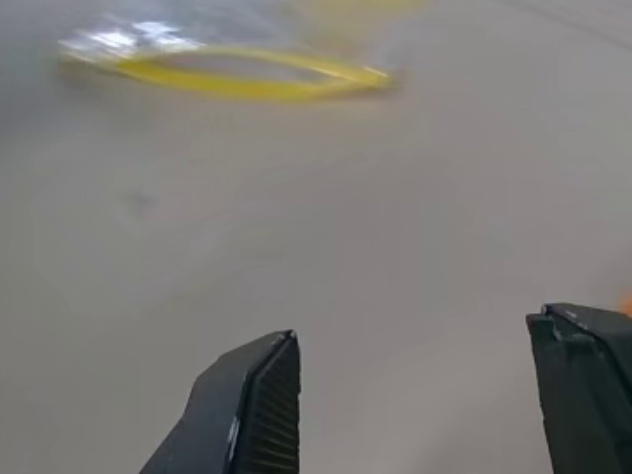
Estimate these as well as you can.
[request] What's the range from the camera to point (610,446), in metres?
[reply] 0.063 m.
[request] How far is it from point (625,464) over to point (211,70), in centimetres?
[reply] 31.5 cm.
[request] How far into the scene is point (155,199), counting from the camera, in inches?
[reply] 11.5 in.
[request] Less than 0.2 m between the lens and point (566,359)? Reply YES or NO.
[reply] YES.
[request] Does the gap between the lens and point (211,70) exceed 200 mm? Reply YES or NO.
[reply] YES.
